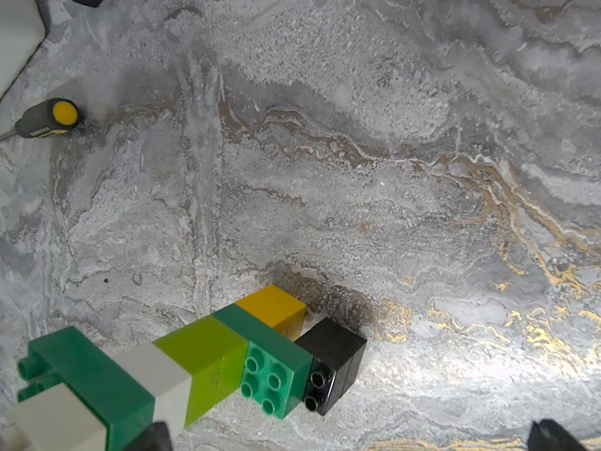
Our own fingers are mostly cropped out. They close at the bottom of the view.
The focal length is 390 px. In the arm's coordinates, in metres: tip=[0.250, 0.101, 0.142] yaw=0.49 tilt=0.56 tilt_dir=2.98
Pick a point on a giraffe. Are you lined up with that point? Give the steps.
Giraffe: pixel (177, 370)
Spot straight below the gripper: (467, 290)
Gap right in the picture ≈ -0.118 m
Gap up in the picture ≈ -0.029 m
Picture right, in the arm's axes = (cos(yaw), sin(yaw)) = (cos(0.49), sin(0.49)) = (0.882, 0.471)
Picture up, in the arm's axes = (-sin(yaw), cos(yaw)) = (-0.471, 0.882)
Move = gap right × picture right + gap up × picture up = -0.118 × (0.882, 0.471) + (-0.029) × (-0.471, 0.882) = (-0.090, -0.081) m
New position = tip + move = (0.250, 0.101) + (-0.090, -0.081) = (0.160, 0.020) m
Distance to move = √((-0.090)² + (-0.081)²) = 0.121 m
Lined up (within 0.02 m)? 0.121 ≥ 0.02, so no
